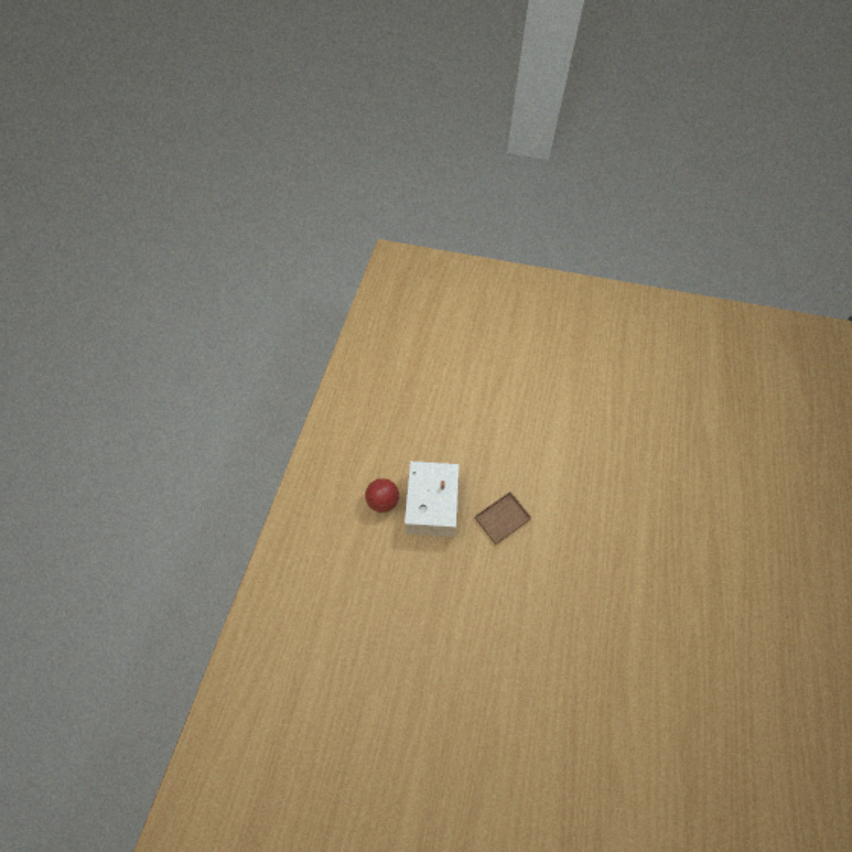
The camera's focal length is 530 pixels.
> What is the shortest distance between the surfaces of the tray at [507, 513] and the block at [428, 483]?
roughly 3.1 cm
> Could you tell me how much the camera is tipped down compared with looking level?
roughly 62°
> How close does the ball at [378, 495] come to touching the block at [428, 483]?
roughly 1.5 cm
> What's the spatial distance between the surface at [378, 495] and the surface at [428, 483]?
roughly 8.3 cm
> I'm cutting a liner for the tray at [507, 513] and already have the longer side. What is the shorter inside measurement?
roughly 5.2 cm
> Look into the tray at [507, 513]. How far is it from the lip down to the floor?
roughly 0.9 cm
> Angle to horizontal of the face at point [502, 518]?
roughly 0°
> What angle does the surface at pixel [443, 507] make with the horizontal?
roughly 0°
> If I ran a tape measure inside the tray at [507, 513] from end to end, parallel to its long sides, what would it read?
roughly 7.2 cm
